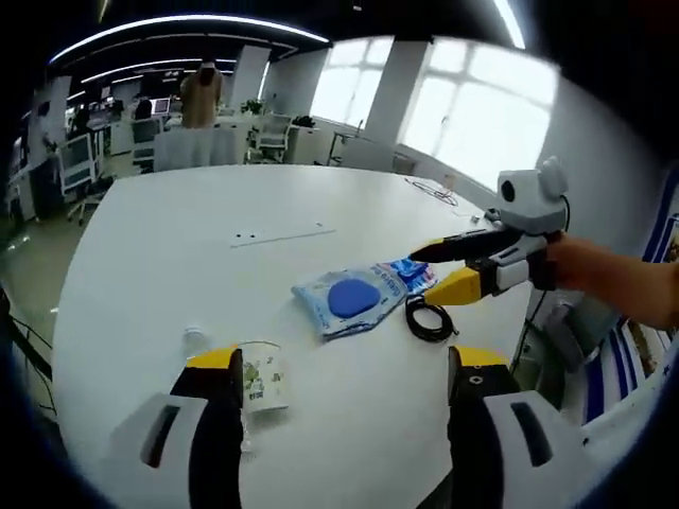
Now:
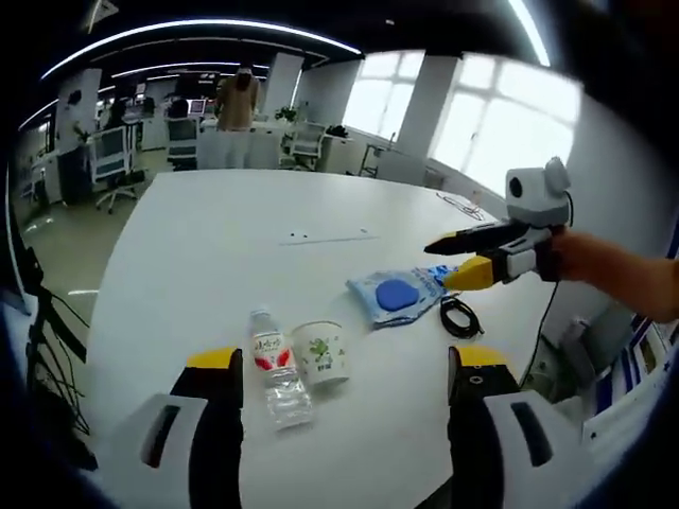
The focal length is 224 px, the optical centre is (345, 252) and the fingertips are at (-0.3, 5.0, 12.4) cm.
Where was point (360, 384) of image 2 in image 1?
[311, 405]
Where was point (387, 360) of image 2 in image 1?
[341, 376]
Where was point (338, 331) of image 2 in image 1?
[275, 351]
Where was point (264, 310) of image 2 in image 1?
[197, 327]
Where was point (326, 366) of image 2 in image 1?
[257, 394]
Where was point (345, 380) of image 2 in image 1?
[284, 408]
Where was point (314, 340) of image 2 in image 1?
[245, 364]
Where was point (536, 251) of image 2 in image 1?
[529, 262]
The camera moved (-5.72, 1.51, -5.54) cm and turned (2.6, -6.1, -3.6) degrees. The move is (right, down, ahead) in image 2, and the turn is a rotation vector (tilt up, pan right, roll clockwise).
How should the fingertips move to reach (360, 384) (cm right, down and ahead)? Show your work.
Same point in image 1: (311, 405)
Lens distortion: too large to triangulate
Depth ≈ 28.7 cm
Right of the camera ≈ 2.1 cm
Down from the camera ≈ 19.3 cm
From the fingertips = (right, down, depth) − fingertips = (2.1, 19.3, 28.7) − (-0.3, 5.0, 12.4) = (2.4, 14.3, 16.3) cm
Is that point where the fingertips would close? no
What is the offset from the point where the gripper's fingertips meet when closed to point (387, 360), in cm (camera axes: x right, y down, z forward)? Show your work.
Same point in image 1: (341, 376)
Lens distortion: too large to triangulate
Depth ≈ 33.4 cm
Right of the camera ≈ 6.9 cm
Down from the camera ≈ 17.7 cm
From the fingertips = (right, down, depth) − fingertips = (6.9, 17.7, 33.4) − (-0.3, 5.0, 12.4) = (7.2, 12.7, 21.0) cm
Is that point where the fingertips would close? no
